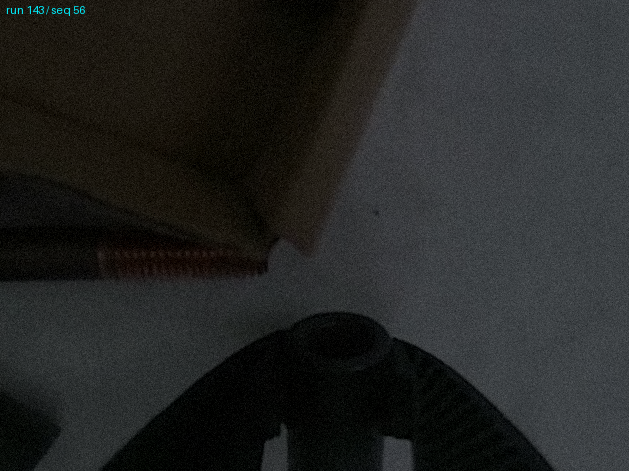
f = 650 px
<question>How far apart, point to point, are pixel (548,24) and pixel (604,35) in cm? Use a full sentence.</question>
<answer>From pixel (548,24) to pixel (604,35) it is 1.2cm.</answer>
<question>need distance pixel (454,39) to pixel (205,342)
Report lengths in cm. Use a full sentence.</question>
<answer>Measured point to point, pixel (454,39) and pixel (205,342) are 7.9cm apart.</answer>
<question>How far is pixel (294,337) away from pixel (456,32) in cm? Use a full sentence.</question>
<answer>Taking depth into account, pixel (294,337) and pixel (456,32) are 6.6cm apart.</answer>
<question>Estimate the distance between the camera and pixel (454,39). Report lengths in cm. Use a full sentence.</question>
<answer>The image puts pixel (454,39) at a depth of 12.9cm.</answer>
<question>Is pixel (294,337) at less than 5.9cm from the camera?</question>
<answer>nope</answer>
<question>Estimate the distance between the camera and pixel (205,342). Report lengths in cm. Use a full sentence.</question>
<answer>Pixel (205,342) appears at a camera distance of 13.7cm.</answer>
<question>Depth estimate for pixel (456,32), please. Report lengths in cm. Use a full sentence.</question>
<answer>Pixel (456,32) lies at roughly 12.9cm from the camera.</answer>
